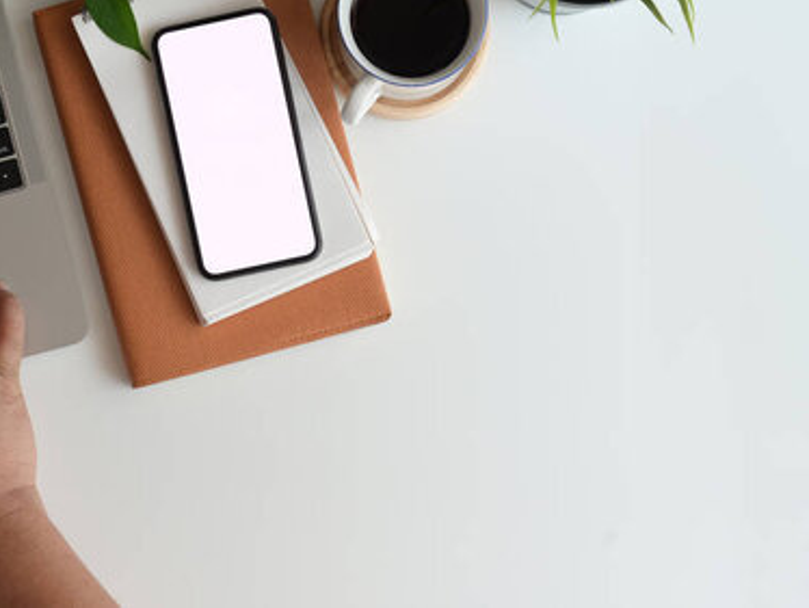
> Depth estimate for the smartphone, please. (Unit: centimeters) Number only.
70.8
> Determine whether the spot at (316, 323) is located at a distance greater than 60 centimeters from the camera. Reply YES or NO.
YES.
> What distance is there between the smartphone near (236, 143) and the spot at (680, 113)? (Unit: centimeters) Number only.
26.1
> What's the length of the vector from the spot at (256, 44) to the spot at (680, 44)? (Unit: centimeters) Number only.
24.8
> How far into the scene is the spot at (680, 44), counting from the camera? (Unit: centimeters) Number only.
73.5
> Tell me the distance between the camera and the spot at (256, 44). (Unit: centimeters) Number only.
70.8
